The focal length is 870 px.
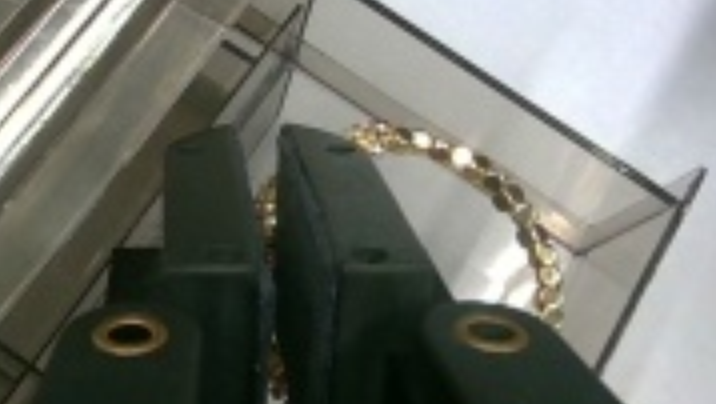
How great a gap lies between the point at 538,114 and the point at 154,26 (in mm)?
72

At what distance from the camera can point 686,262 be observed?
0.684 ft

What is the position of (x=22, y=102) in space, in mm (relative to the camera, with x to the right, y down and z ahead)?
(-32, -10, 78)

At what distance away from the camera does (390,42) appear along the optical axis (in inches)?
5.68

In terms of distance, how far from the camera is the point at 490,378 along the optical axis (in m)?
0.077

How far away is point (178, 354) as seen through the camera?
76 mm

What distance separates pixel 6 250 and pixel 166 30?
29mm

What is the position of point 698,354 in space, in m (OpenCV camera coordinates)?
(0.071, 0.033, 0.201)

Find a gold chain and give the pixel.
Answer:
[506, 194]

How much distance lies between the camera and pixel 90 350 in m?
0.075

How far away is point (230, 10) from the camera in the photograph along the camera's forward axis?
0.114m

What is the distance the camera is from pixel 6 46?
79 mm

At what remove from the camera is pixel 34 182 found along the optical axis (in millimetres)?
83

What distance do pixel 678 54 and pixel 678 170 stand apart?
3.1 centimetres
